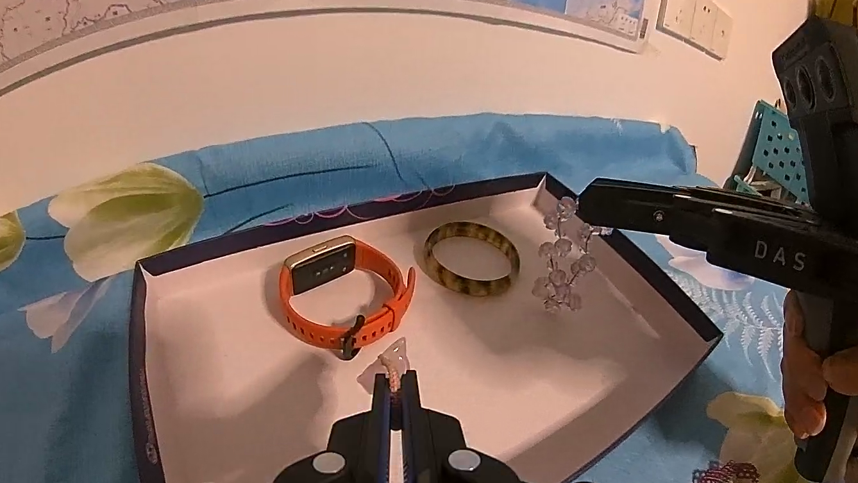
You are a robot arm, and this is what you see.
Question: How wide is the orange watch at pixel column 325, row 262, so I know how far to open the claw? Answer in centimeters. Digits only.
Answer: 6.8

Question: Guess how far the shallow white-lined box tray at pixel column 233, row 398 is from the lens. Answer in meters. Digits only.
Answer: 0.168

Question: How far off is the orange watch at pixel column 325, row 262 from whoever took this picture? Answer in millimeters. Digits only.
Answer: 214

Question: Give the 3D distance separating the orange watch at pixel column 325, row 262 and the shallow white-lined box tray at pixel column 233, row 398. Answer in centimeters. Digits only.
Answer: 8.8

